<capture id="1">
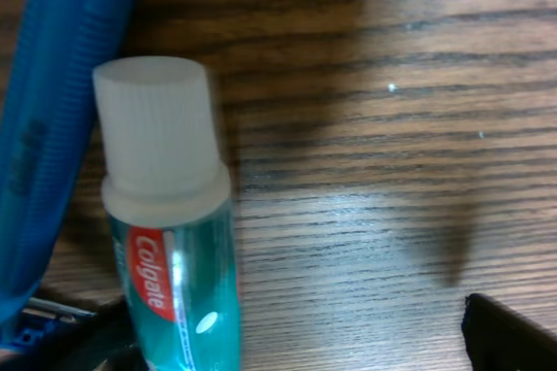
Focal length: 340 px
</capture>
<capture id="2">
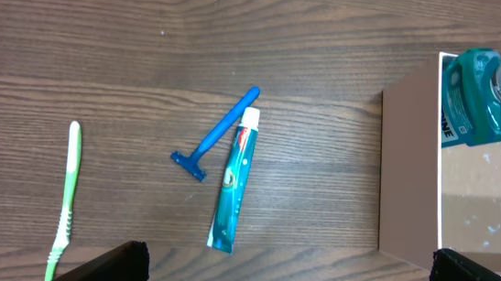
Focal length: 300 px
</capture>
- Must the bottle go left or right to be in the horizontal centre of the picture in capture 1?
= right
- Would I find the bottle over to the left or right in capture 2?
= right
